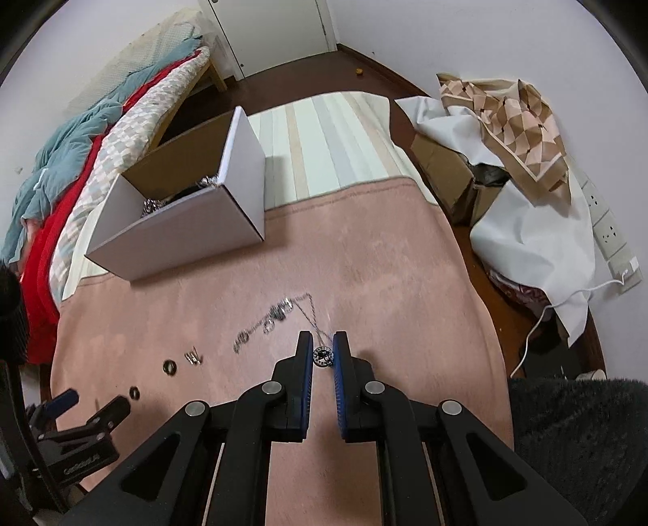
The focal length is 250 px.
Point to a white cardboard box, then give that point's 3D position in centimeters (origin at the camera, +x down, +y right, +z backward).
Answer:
[182, 226], at (-3.7, -10.6, -16.6)

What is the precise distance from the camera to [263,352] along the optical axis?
0.541 ft

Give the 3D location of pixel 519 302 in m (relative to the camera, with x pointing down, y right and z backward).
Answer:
(0.066, 0.476, -0.461)

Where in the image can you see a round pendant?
(323, 357)

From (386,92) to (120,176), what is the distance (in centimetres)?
135.7

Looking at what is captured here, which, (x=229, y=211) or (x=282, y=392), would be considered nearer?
(x=282, y=392)

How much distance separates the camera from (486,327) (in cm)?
14.9

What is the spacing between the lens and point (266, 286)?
0.610ft

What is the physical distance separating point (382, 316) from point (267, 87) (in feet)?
6.187

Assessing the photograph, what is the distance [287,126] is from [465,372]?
32.1cm

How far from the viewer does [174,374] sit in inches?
6.68

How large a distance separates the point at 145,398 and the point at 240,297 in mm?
139

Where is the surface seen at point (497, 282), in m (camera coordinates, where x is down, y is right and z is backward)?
(0.019, 0.435, -0.510)

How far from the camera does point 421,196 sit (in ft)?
0.639

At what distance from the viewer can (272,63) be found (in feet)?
5.177

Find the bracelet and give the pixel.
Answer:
(267, 319)

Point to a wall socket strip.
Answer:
(608, 230)

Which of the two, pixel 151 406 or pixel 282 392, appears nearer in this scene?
pixel 282 392

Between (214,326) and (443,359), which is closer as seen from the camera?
(443,359)

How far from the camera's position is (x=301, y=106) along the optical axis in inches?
11.67

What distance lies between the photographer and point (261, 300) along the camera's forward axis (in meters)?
0.182
